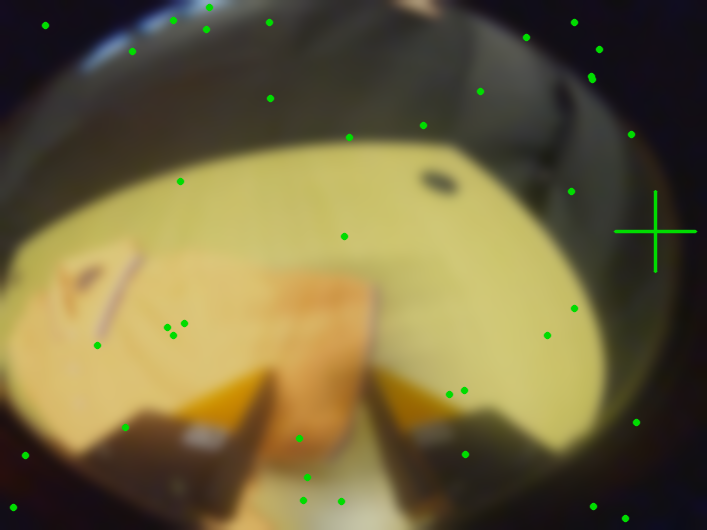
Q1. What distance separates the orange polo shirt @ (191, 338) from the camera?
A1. 13.3 cm.

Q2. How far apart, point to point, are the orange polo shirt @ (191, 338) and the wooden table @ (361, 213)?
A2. 19.9 cm.

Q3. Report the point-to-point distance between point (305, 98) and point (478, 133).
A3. 36.0 cm.

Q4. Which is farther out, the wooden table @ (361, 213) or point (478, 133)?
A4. Point (478, 133).

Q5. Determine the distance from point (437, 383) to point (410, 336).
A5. 4.5 cm.

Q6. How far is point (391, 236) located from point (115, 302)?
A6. 27.1 cm.

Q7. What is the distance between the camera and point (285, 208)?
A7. 22.8 cm.

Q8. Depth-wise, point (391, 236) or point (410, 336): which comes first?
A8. Point (410, 336).

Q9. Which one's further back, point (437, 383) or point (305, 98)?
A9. Point (305, 98).

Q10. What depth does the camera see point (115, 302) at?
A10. 12.9 cm.

